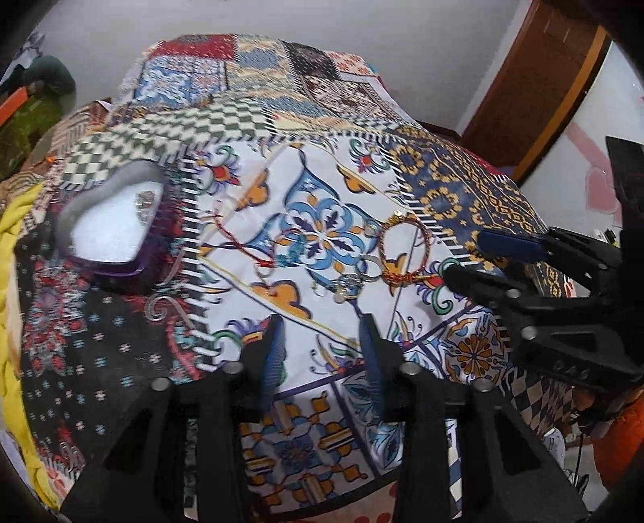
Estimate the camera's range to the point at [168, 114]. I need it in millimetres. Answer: About 217 millimetres.
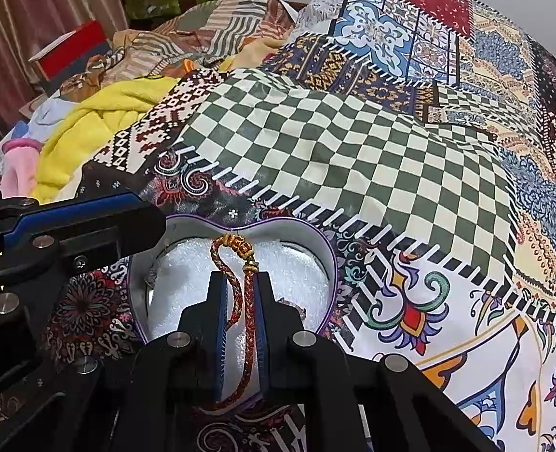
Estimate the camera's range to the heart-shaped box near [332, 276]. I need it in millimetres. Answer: About 134 millimetres.
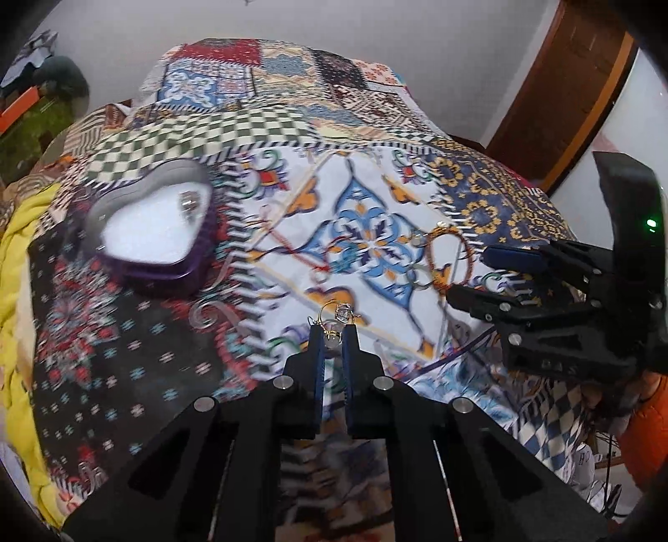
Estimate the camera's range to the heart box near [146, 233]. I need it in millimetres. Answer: About 125 millimetres.
